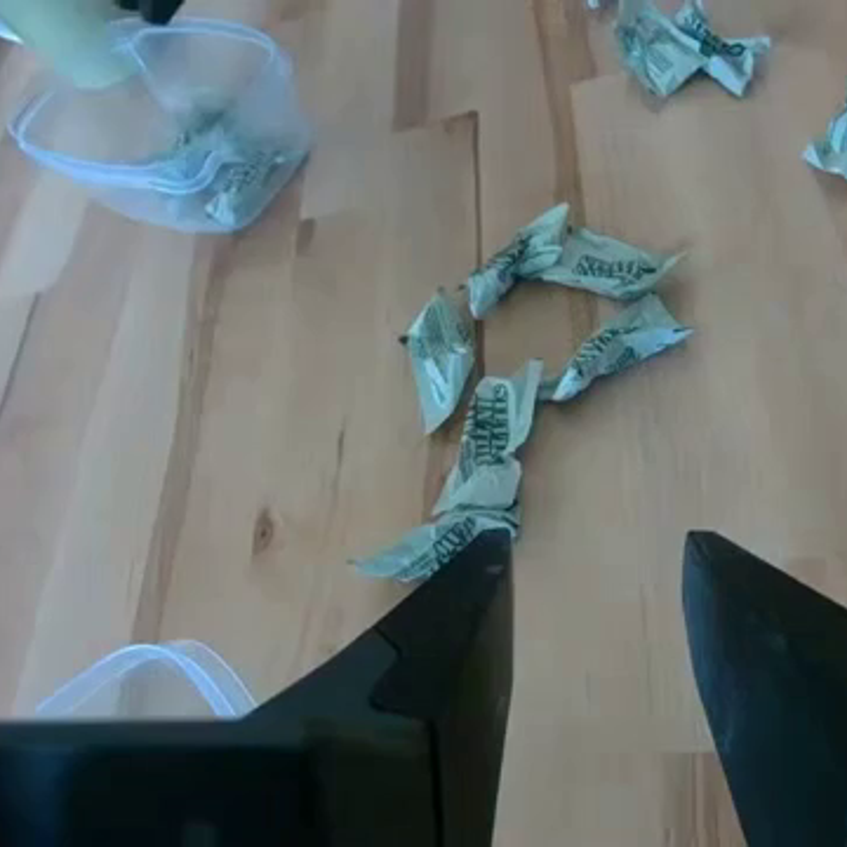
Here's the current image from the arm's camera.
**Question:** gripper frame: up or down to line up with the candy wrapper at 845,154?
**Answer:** up

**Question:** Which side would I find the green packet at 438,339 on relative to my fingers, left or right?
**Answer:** left

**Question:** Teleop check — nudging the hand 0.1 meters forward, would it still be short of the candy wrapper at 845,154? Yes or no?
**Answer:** yes

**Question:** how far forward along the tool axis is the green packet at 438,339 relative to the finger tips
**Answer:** ~18.1 centimeters

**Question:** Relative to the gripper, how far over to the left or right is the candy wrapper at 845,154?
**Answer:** right: 10.3 centimeters

